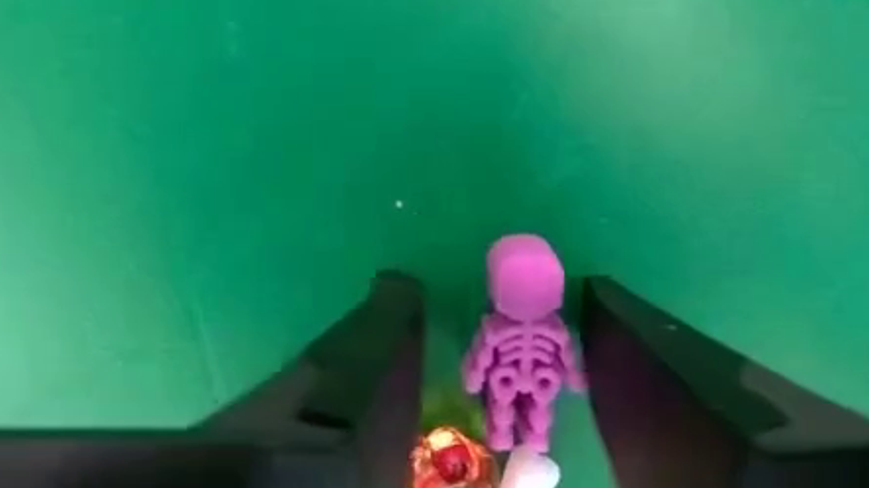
Break down the path from the hand to the orange-red trinket at (449, 471) into its three gripper-frame parts. Give it in cm.
To bring the fingertips to the orange-red trinket at (449, 471), the gripper must move 1.0 cm to the left, 2.4 cm down and 1.5 cm back.
Can you tell me the distance from the gripper's fingers to the purple skeleton at (520, 345), in cm?
Right now, the purple skeleton at (520, 345) is 1.6 cm from the gripper tips.
